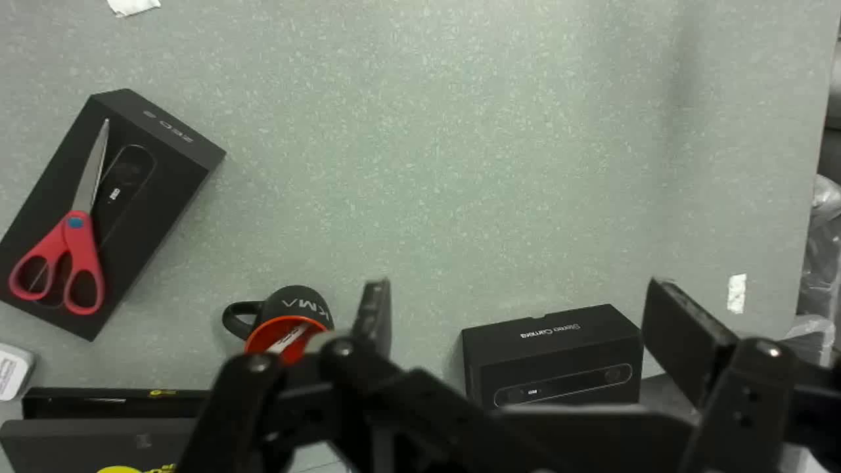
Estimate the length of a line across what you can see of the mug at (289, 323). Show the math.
Physical size ≈ 8.6 cm
Edge pixels: (243, 339), (329, 311)
Size in pixels = √((329 - 243)² + (339 - 311)²) = 90 px
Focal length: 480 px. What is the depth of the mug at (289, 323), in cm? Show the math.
Distance = focal length · physical size / size in pixels = 480 · 8.6 / 90 = 45.9 cm
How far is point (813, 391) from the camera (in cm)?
11.0
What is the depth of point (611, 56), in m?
0.513
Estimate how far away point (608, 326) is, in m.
0.582
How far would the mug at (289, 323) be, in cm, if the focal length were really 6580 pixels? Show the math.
Distance = focal length · physical size / size in pixels = 6580 · 8.6 / 90 = 628.8 cm
